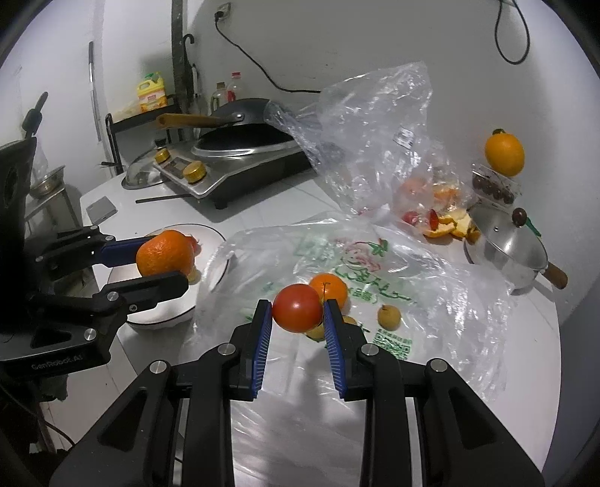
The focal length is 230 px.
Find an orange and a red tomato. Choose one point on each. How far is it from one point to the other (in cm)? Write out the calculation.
Orange: pixel (169, 252), depth ≈ 12.8 cm
Red tomato: pixel (296, 305), depth ≈ 11.6 cm
Difference in the image plane ≈ 8.3 cm
Depth difference = 12.8 - 11.6 = 1.2 cm
Distance = √(difference in the image plane² + depth difference²) = √(8.3² + 1.2²) = 8.4 cm
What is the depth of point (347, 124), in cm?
31.3
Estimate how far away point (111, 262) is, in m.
0.129
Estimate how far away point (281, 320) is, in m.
0.119
